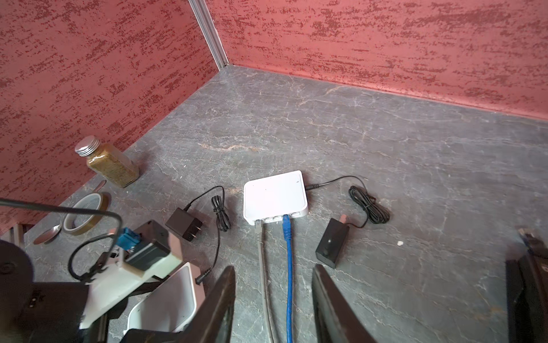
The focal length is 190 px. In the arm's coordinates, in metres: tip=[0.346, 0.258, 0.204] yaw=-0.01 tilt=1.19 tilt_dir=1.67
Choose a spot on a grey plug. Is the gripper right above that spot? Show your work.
Grey plug: at (259, 227)
Going straight down, the gripper lands at: (311, 315)
Gap right in the picture ≈ -0.064 m
Gap up in the picture ≈ 0.103 m
Picture right, in the arm's axes = (cos(yaw), sin(yaw)) = (cos(-0.01), sin(-0.01)) = (1.000, -0.010)
Picture up, in the arm's axes = (-sin(yaw), cos(yaw)) = (0.010, 1.000)
Move = gap right · picture right + gap up · picture up = -0.064 · (1.000, -0.010) + 0.103 · (0.010, 1.000) = (-0.063, 0.104) m
New position = tip + move = (0.346, 0.258) + (-0.063, 0.104) = (0.283, 0.362) m
Distance to move = √((-0.063)² + 0.104²) = 0.122 m
Lined up (within 0.02 m)? 0.122 ≥ 0.02, so no
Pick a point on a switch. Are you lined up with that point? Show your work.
Switch: at (274, 195)
Going straight down, the gripper lands at: (311, 315)
Gap right in the picture ≈ -0.035 m
Gap up in the picture ≈ 0.149 m
Picture right, in the arm's axes = (cos(yaw), sin(yaw)) = (cos(-0.01), sin(-0.01)) = (1.000, -0.010)
Picture up, in the arm's axes = (-sin(yaw), cos(yaw)) = (0.010, 1.000)
Move = gap right · picture right + gap up · picture up = -0.035 · (1.000, -0.010) + 0.149 · (0.010, 1.000) = (-0.034, 0.149) m
New position = tip + move = (0.346, 0.258) + (-0.034, 0.149) = (0.312, 0.407) m
Distance to move = √((-0.034)² + 0.149²) = 0.153 m
Lined up (within 0.02 m)? 0.153 ≥ 0.02, so no
